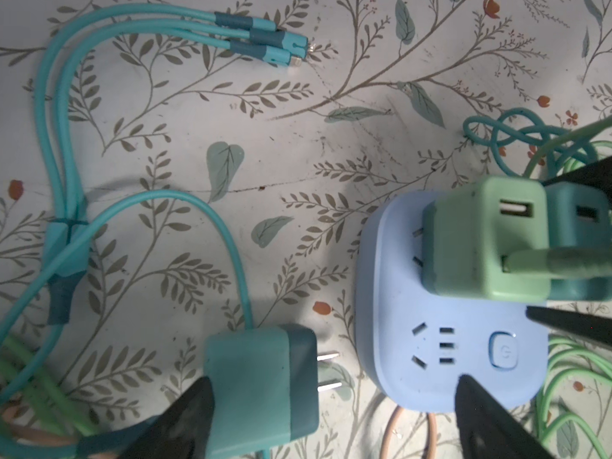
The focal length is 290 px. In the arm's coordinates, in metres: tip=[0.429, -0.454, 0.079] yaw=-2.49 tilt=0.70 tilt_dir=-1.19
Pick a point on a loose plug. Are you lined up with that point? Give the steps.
Loose plug: at (260, 393)
Spot straight below the gripper: (314, 368)
Gap right in the image ≈ -0.023 m
Gap up in the image ≈ -0.007 m
Image right, in the arm's axes = (cos(yaw), sin(yaw)) = (cos(-2.49), sin(-2.49)) = (-0.795, -0.606)
Image up, in the arm's axes = (-sin(yaw), cos(yaw)) = (0.606, -0.795)
Move = gap right × image right + gap up × image up = -0.023 × (-0.795, -0.606) + (-0.007) × (0.606, -0.795) = (0.014, 0.020) m
Goal = tip + move = (0.429, -0.454) + (0.014, 0.020) = (0.443, -0.434) m
Distance to move = √(0.014² + 0.020²) = 0.024 m
Lined up (within 0.02 m)? 0.024 ≥ 0.02, so no
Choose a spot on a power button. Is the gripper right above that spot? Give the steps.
Power button: at (503, 349)
Spot straight below the gripper: (314, 368)
Gap right in the image ≈ 0.093 m
Gap up in the image ≈ 0.005 m
Image right, in the arm's axes = (cos(yaw), sin(yaw)) = (cos(-2.49), sin(-2.49)) = (-0.795, -0.606)
Image up, in the arm's axes = (-sin(yaw), cos(yaw)) = (0.606, -0.795)
Move = gap right × image right + gap up × image up = 0.093 × (-0.795, -0.606) + 0.005 × (0.606, -0.795) = (-0.071, -0.060) m
Goal = tip + move = (0.429, -0.454) + (-0.071, -0.060) = (0.358, -0.514) m
Distance to move = √((-0.071)² + (-0.060)²) = 0.093 m
Lined up (within 0.02 m)? 0.093 ≥ 0.02, so no
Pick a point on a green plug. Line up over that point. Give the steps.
Green plug: at (483, 247)
Spot straight below the gripper: (314, 368)
Gap right in the image ≈ 0.048 m
Gap up in the image ≈ 0.044 m
Image right, in the arm's axes = (cos(yaw), sin(yaw)) = (cos(-2.49), sin(-2.49)) = (-0.795, -0.606)
Image up, in the arm's axes = (-sin(yaw), cos(yaw)) = (0.606, -0.795)
Move = gap right × image right + gap up × image up = 0.048 × (-0.795, -0.606) + 0.044 × (0.606, -0.795) = (-0.011, -0.064) m
Goal = tip + move = (0.429, -0.454) + (-0.011, -0.064) = (0.418, -0.518) m
Distance to move = √((-0.011)² + (-0.064)²) = 0.065 m
Already lined up (within 0.02 m)? 0.065 ≥ 0.02, so no
